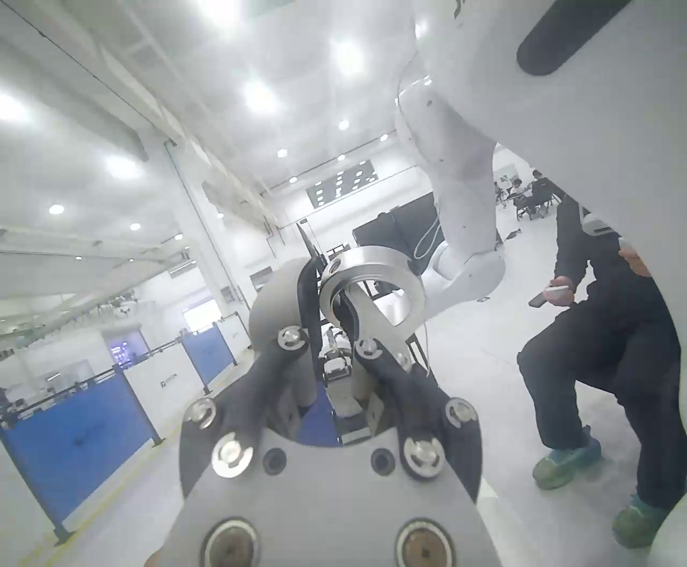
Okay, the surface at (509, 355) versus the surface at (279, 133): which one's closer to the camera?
the surface at (509, 355)
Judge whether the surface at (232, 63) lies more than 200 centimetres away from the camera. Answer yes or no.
yes
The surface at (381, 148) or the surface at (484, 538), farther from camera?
the surface at (381, 148)
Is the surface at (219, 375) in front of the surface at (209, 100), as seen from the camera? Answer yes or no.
no
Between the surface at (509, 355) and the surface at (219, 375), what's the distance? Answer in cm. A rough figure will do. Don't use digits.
five hundred twenty-eight centimetres
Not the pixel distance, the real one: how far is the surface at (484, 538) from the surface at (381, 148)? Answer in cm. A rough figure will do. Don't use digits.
eight hundred eight centimetres
